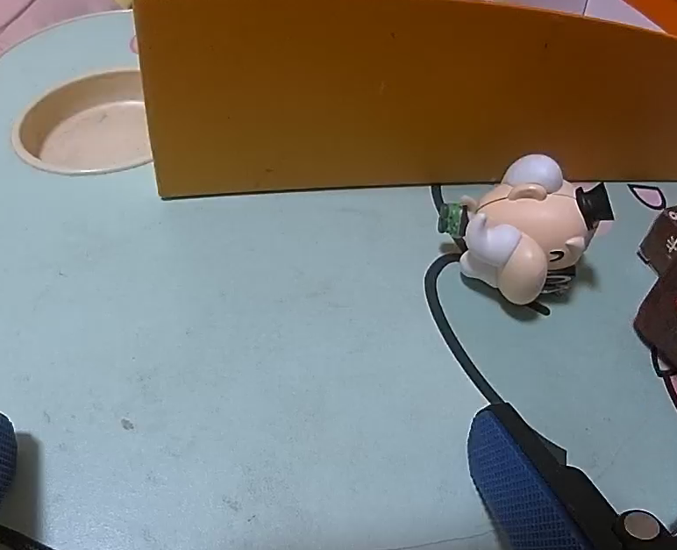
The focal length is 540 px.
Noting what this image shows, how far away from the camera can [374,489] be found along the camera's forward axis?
108 mm

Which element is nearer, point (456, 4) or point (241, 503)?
point (241, 503)

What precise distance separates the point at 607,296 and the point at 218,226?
0.406 ft

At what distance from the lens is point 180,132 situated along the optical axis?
5.69 inches

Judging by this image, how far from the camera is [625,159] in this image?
0.191m

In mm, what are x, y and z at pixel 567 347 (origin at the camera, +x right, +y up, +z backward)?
(65, -20, -142)

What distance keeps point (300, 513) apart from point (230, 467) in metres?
0.018

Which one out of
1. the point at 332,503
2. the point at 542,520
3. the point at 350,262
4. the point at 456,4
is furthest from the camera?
the point at 350,262

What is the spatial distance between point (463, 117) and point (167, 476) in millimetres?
131

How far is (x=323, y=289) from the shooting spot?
14.6 centimetres

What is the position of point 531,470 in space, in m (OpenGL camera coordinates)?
(0.036, -0.035, -0.089)

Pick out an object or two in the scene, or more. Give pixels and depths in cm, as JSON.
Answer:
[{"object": "orange box", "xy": [418, 99], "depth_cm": 15.3}, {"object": "small pig figurine", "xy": [528, 226], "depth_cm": 13.4}]

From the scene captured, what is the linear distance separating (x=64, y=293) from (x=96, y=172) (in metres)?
0.055

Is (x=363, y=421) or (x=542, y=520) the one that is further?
(x=363, y=421)

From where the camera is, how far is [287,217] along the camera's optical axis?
0.164 metres

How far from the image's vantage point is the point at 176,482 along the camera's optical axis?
0.338 feet

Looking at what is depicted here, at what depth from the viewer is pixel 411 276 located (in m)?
0.153

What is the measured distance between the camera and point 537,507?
3.36 inches
